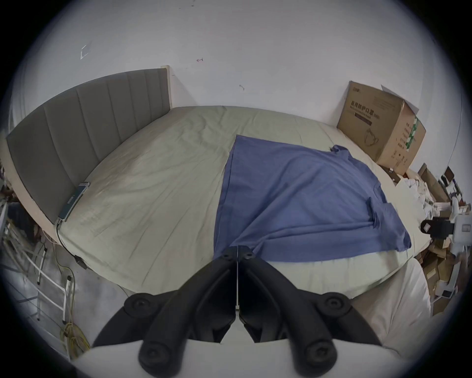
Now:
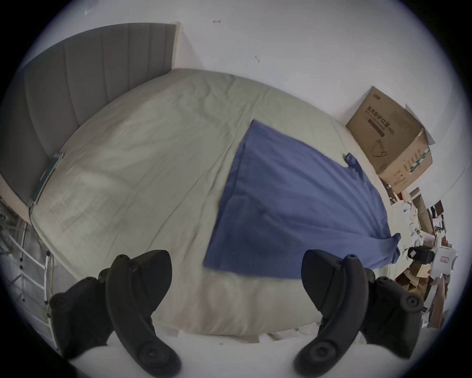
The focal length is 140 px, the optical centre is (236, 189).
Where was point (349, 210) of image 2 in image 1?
[343, 194]
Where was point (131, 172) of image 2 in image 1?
[152, 190]
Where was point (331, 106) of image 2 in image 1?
[317, 111]
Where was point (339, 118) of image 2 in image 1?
[328, 121]
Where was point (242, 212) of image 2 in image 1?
[239, 205]
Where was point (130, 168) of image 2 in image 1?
[151, 187]
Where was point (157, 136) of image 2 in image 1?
[169, 164]
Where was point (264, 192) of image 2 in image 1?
[255, 190]
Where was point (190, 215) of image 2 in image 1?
[199, 212]
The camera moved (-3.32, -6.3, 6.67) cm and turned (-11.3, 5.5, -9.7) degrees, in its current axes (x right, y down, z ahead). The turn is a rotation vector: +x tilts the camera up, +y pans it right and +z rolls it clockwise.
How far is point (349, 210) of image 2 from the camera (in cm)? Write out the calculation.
Same point in image 1: (343, 194)
Lens distortion: too large to triangulate
Depth ≈ 31.3 cm
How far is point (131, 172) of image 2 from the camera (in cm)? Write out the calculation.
Same point in image 1: (152, 190)
Lens distortion: too large to triangulate
Depth ≈ 21.5 cm
